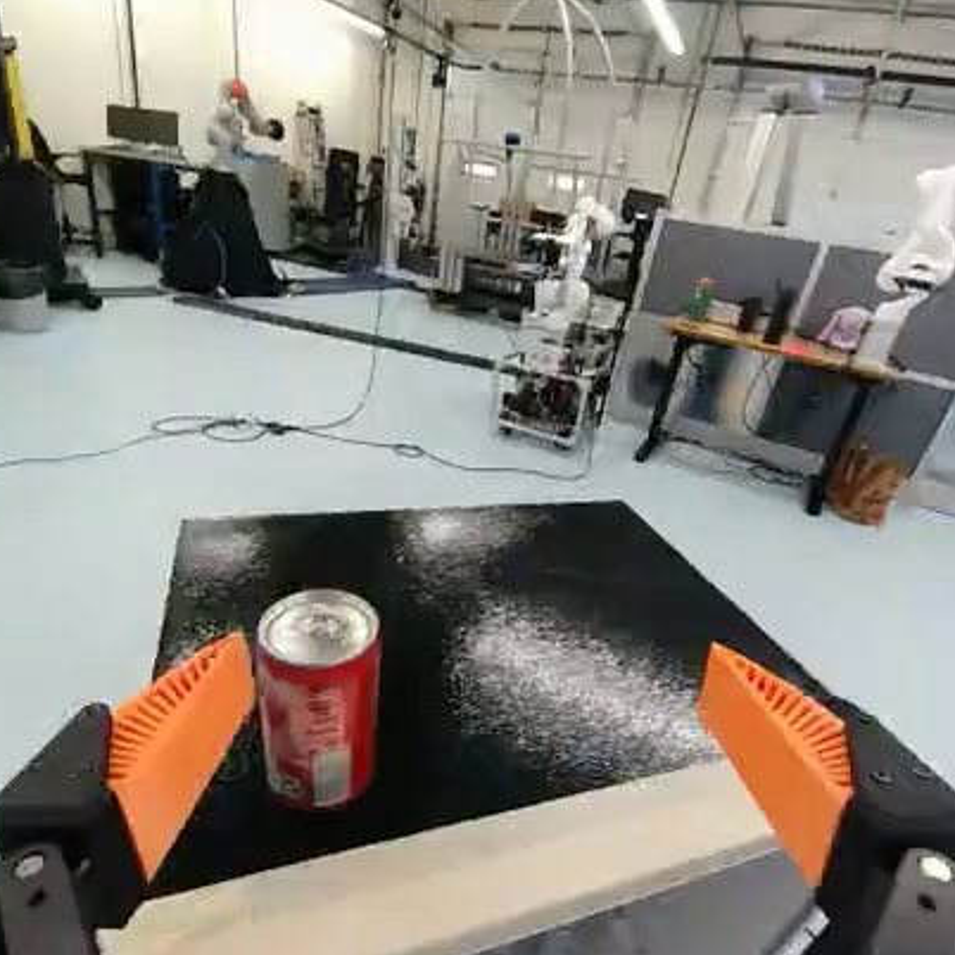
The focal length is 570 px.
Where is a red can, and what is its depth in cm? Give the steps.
Position in the image: (321, 701)
Edges: (317, 590), (317, 808)
Span in the image = 808 - 590 = 218 px
True span ≈ 12.0 cm
Depth = focal length · true span / span in the image = 570 · 12.0 / 218 = 31.4 cm
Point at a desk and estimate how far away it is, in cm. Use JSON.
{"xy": [770, 348], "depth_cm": 267.4}
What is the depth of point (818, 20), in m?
6.49
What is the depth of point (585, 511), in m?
0.64
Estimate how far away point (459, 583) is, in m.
0.50
